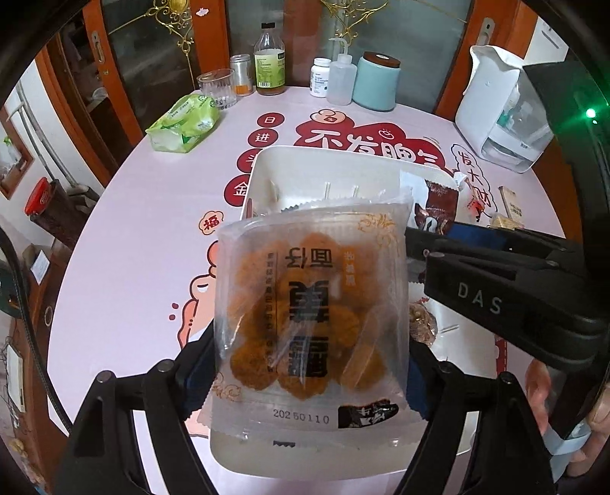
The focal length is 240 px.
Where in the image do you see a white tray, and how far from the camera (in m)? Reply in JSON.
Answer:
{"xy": [267, 164], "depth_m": 0.256}

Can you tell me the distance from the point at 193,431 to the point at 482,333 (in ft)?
1.055

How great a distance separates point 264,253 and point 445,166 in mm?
458

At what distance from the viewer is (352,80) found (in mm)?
405

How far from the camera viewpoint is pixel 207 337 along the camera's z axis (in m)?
0.090

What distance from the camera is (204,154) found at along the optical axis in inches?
14.31

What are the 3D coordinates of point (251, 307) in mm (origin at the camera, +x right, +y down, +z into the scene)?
(-20, 19, 89)

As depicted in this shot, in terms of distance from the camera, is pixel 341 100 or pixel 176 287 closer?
pixel 176 287

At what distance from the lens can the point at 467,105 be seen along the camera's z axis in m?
0.379

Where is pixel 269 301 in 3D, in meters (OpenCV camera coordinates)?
(-0.013, 0.017, 0.087)

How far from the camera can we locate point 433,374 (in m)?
0.067

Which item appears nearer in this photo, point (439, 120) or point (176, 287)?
point (176, 287)

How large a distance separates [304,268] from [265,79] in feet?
1.785

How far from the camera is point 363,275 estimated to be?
87 mm

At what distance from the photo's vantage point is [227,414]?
0.079 meters

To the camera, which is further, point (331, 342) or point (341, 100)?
point (341, 100)

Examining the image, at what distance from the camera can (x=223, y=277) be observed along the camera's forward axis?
95 millimetres

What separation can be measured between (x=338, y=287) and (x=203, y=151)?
0.399m
